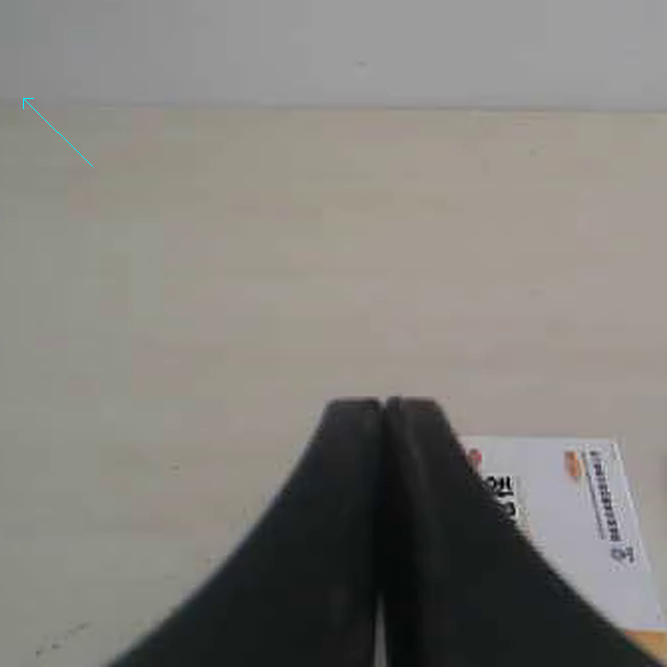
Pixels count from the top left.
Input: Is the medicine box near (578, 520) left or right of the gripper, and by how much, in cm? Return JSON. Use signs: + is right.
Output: {"right_cm": 7.0}
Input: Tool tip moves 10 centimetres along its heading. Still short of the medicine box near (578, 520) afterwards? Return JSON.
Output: {"result": true}
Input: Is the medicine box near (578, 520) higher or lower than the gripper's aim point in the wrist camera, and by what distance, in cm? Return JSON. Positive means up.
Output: {"up_cm": -16.1}
